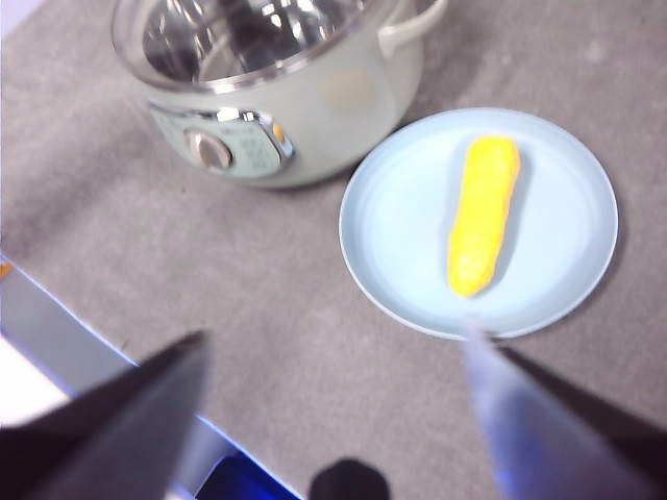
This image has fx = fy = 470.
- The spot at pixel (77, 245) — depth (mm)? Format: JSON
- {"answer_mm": 465}
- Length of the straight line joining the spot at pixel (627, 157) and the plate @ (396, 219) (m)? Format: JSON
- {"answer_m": 0.185}
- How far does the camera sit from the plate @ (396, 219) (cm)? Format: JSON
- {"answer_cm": 38.9}
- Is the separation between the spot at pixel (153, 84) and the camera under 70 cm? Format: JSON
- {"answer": true}
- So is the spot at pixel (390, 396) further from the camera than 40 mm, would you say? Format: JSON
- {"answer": true}
